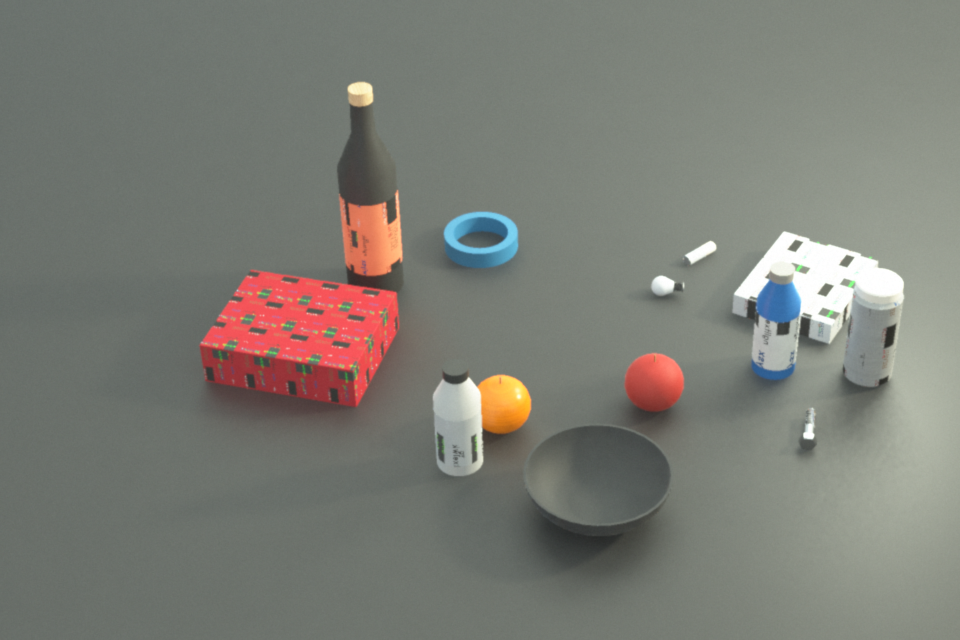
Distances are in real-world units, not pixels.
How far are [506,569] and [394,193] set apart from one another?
56.5 cm

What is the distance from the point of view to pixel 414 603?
1.85 meters

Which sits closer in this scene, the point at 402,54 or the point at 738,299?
the point at 738,299

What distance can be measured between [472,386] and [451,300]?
0.34 metres

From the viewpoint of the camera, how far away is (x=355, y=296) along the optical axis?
220.0 cm

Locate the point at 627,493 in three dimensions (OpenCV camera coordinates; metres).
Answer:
(0.170, 0.200, 1.973)

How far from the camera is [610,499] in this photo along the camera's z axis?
1.97m

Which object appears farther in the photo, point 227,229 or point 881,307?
point 227,229

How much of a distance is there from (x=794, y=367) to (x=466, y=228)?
52.1 cm

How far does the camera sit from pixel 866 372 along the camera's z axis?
209.7cm

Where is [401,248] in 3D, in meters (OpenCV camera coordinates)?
(-0.105, -0.095, 2.286)

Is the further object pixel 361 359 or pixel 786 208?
pixel 786 208

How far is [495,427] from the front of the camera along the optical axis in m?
2.04

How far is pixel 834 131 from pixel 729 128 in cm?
15.8

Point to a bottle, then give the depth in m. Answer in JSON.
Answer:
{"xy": [369, 201], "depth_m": 2.196}

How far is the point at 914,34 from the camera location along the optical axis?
282.9 centimetres

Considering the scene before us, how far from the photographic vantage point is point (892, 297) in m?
2.03

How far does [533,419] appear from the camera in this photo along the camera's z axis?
208.8 cm
